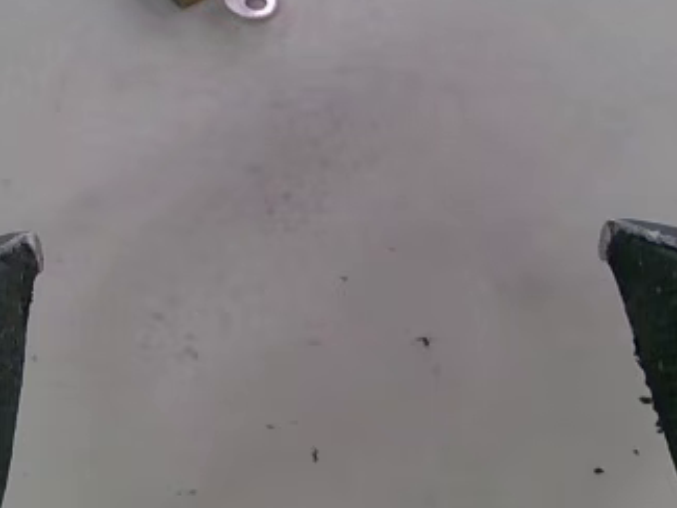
How far does the spot at pixel (257, 427) lie from the point of view of this shot? Give it in centimetres. Use a full sentence.
The estimated depth of the spot at pixel (257, 427) from the camera is 14.2 cm.
Tell me the distance between the camera and the spot at pixel (61, 71). Give it in centimetres. Use a full sentence.
From the viewpoint of this photo, the spot at pixel (61, 71) is 18.3 cm away.
depth of the spot at pixel (201, 259)
Give it in centimetres. Use a full sentence.
The z-distance from the camera to the spot at pixel (201, 259) is 16.0 cm.
Which one is closer to the lens, the spot at pixel (9, 323) or the spot at pixel (417, 38), in this image? Use a full sentence.
Of the spot at pixel (9, 323) and the spot at pixel (417, 38), the camera is closer to the spot at pixel (9, 323).
Can you estimate how far the spot at pixel (61, 71) is from the spot at pixel (417, 38)? Give it in centimetres. Use a full sentence.
Measured point to point, the spot at pixel (417, 38) and the spot at pixel (61, 71) are 8.2 cm apart.
Tell me the distance from the viewpoint to the spot at pixel (288, 32). Give it in centimetres. Use a full sentence.
From where the picture was taken, the spot at pixel (288, 32) is about 18.4 cm away.
